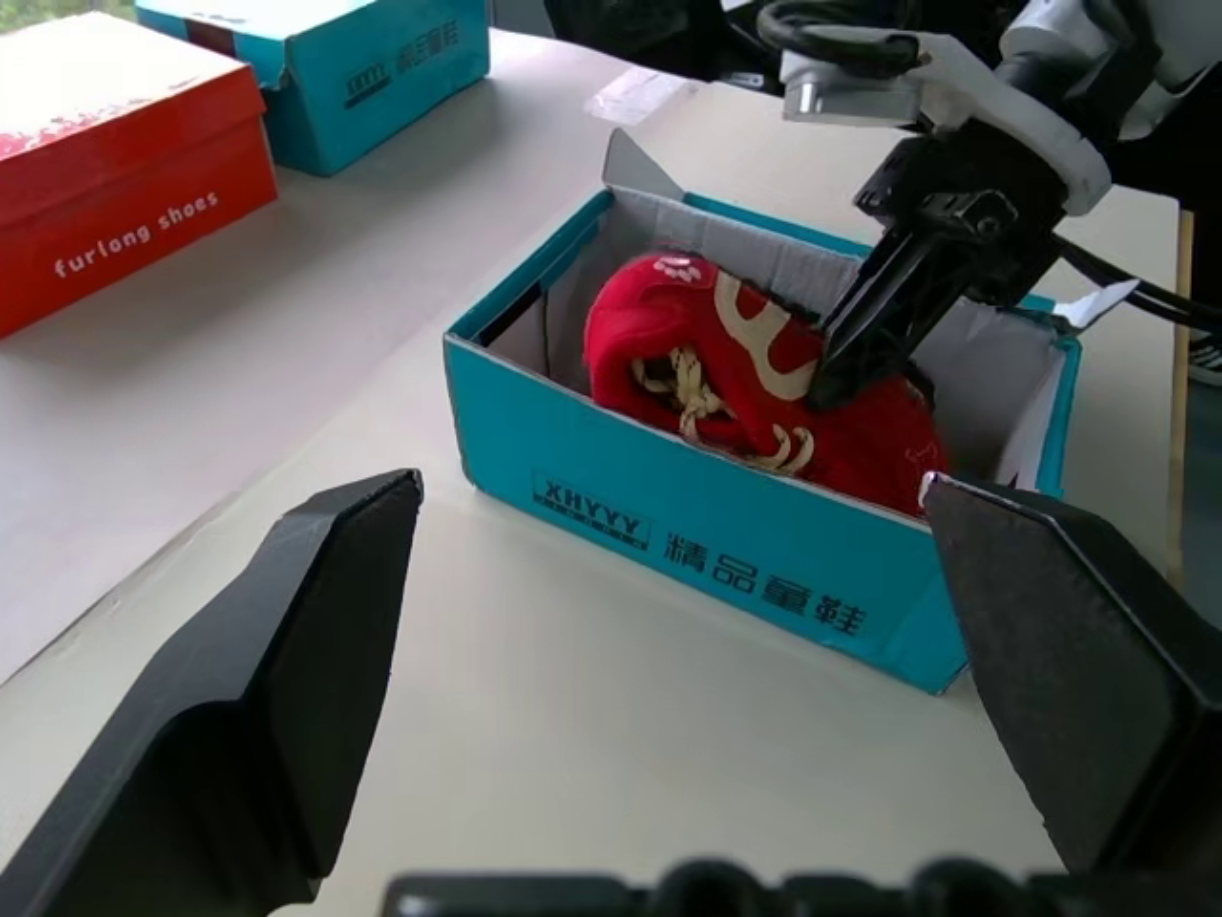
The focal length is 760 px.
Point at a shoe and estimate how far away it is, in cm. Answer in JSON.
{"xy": [694, 354], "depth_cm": 27.2}
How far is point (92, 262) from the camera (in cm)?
41.5
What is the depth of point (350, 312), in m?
0.421
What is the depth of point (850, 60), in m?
0.217
